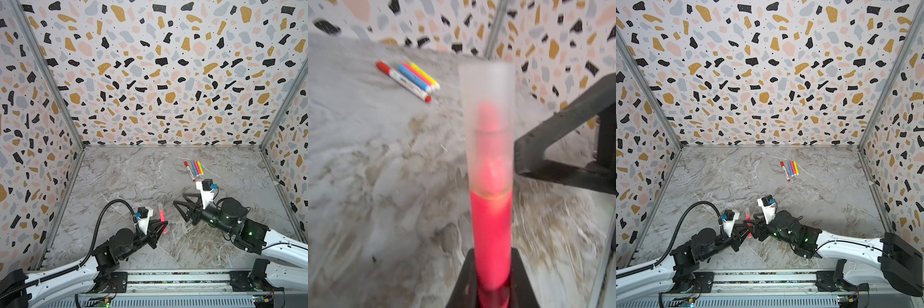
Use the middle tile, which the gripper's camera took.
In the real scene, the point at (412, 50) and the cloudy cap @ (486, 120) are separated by 0.622 m, point to point.
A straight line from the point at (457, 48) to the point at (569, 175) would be 0.777 m long.
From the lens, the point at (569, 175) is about 0.084 m away.
